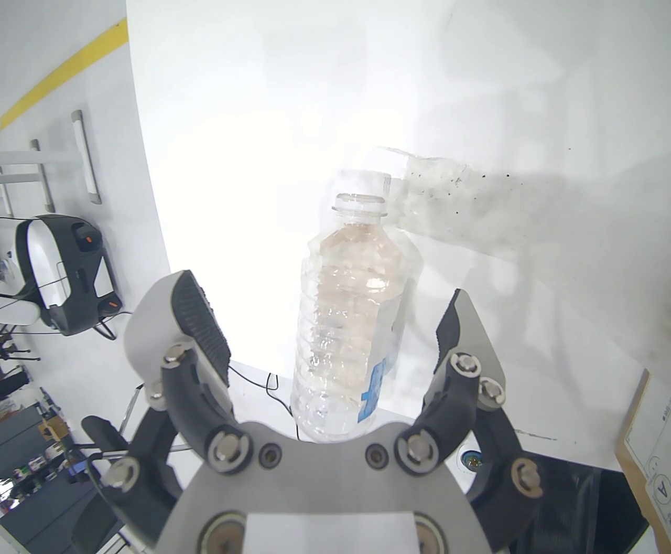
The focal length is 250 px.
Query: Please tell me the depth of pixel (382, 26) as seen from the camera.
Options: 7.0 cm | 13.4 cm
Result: 13.4 cm
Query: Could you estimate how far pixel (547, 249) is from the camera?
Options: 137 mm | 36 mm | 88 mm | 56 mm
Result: 137 mm
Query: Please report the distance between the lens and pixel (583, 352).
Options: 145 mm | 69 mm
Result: 145 mm
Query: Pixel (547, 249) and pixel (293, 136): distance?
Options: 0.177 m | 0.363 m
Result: 0.177 m
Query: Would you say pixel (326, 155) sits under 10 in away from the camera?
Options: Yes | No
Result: Yes
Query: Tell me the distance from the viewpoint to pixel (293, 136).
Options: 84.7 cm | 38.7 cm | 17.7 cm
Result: 17.7 cm
